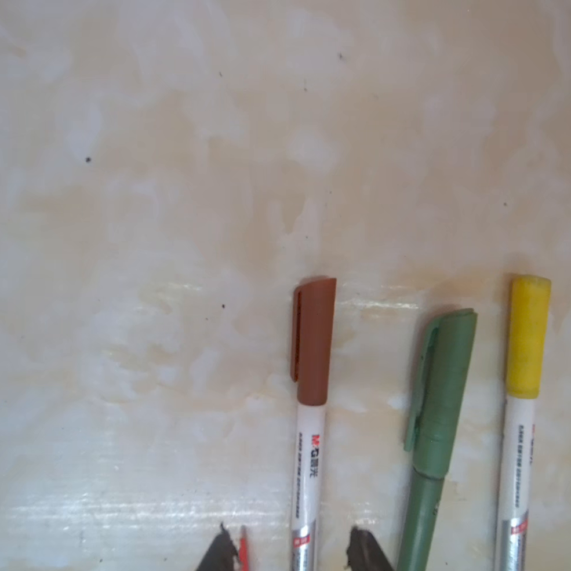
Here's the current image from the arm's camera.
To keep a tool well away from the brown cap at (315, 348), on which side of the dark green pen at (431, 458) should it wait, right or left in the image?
right
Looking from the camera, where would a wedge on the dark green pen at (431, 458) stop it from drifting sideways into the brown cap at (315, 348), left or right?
left
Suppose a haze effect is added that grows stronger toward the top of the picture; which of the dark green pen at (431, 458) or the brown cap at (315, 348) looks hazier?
the brown cap
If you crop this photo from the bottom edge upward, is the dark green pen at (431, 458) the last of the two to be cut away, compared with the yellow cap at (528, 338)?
no
